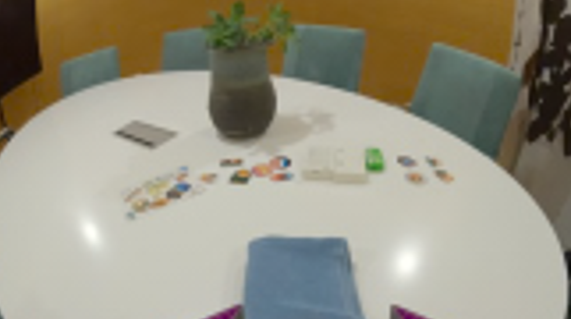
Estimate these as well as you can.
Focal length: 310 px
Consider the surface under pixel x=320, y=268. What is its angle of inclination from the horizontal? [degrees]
9

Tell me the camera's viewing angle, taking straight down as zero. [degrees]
59

